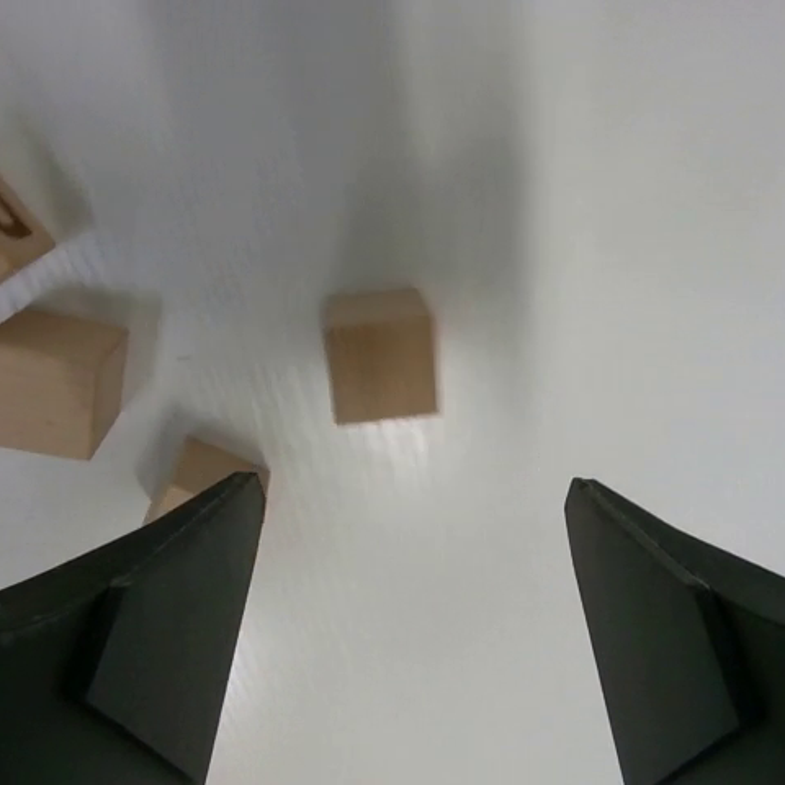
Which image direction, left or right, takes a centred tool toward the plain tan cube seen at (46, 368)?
left
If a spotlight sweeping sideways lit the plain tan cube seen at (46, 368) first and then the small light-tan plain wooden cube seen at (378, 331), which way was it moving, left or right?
right
